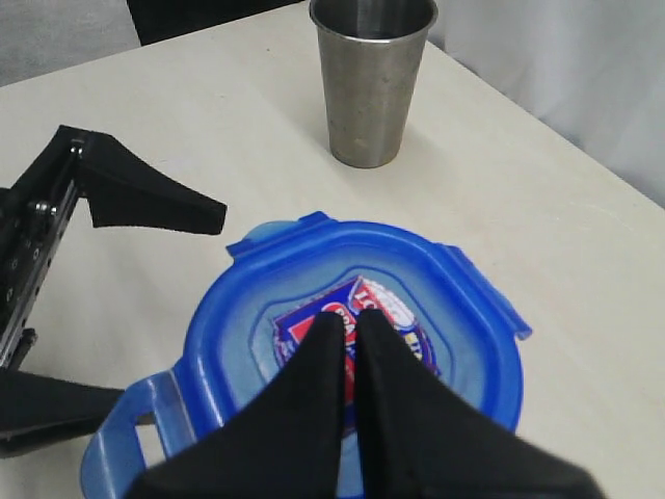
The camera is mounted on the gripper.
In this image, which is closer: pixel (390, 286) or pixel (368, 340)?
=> Pixel (368, 340).
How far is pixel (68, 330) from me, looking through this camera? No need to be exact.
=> 0.34 m.
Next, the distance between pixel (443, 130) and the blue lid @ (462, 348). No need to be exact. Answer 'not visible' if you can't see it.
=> 0.38 m.
